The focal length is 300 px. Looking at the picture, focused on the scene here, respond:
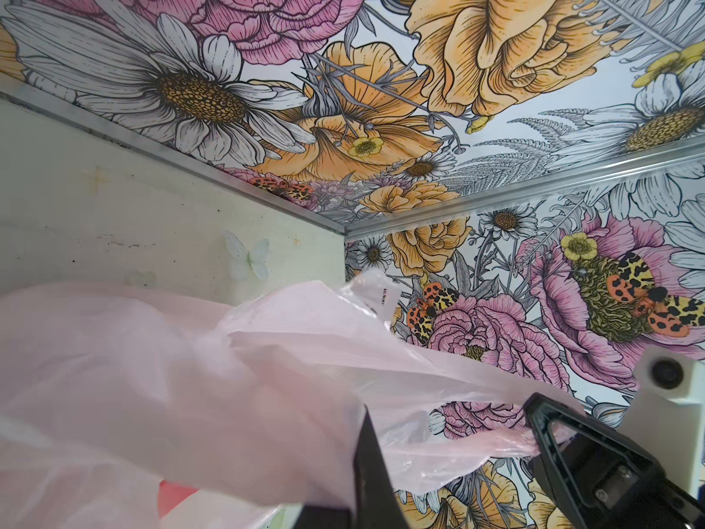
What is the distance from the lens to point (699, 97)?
44.2 centimetres

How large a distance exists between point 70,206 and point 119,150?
0.098 metres

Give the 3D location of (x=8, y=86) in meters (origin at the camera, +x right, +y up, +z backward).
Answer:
(-0.395, 0.191, -0.332)

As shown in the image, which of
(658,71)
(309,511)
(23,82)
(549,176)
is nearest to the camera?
(309,511)

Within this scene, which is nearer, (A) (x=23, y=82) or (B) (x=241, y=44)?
(B) (x=241, y=44)

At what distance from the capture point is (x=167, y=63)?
33.2 centimetres

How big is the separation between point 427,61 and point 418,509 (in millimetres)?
885

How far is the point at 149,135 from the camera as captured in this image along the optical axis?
1.501 feet

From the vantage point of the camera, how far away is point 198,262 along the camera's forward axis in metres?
0.487

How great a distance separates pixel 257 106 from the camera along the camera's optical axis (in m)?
0.405

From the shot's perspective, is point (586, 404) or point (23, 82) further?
point (586, 404)

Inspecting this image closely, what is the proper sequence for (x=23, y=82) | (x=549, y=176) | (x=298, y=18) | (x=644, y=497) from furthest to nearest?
(x=549, y=176), (x=23, y=82), (x=298, y=18), (x=644, y=497)

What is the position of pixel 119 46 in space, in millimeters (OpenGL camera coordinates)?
(-250, 219, -310)

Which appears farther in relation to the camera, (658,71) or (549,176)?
(549,176)

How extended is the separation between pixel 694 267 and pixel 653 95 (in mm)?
313

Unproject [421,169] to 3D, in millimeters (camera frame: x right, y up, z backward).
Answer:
(139, 182, -604)

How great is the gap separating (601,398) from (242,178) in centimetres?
81.7

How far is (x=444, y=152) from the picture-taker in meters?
0.546

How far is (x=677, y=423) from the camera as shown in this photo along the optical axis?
0.685 ft

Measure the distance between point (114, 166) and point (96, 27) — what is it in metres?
0.165

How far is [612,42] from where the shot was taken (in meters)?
0.345

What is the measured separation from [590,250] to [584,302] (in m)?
0.102

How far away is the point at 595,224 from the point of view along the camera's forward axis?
2.039ft
